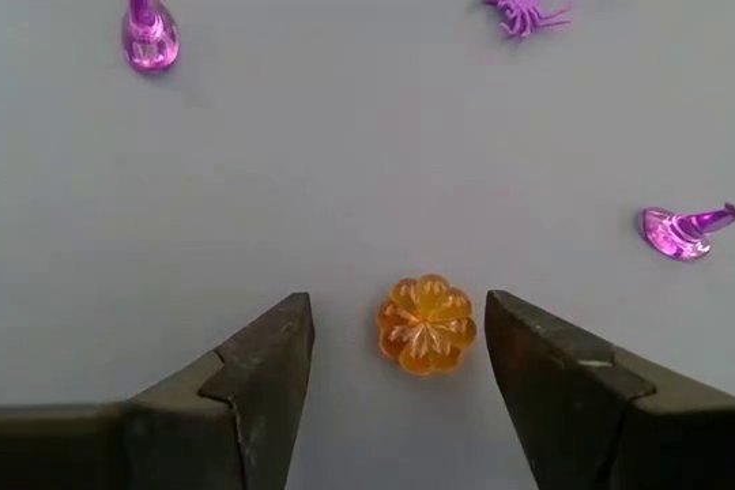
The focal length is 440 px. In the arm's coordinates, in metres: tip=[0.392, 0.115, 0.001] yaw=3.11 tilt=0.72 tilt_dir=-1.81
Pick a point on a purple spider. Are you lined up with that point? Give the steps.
Purple spider: pixel (523, 26)
Spot straight below the gripper: (394, 318)
Gap right in the picture ≈ 0.046 m
Gap up in the picture ≈ 0.097 m
Picture right, in the arm's axes = (cos(yaw), sin(yaw)) = (cos(3.11), sin(3.11)) = (-1.000, 0.032)
Picture up, in the arm's axes = (-sin(yaw), cos(yaw)) = (-0.032, -1.000)
Move = gap right × picture right + gap up × picture up = 0.046 × (-1.000, 0.032) + 0.097 × (-0.032, -1.000) = (-0.049, -0.096) m
Goal = tip + move = (0.392, 0.115) + (-0.049, -0.096) = (0.343, 0.019) m
Distance to move = √((-0.049)² + (-0.096)²) = 0.108 m
Lined up (within 0.02 m)? 0.108 ≥ 0.02, so no
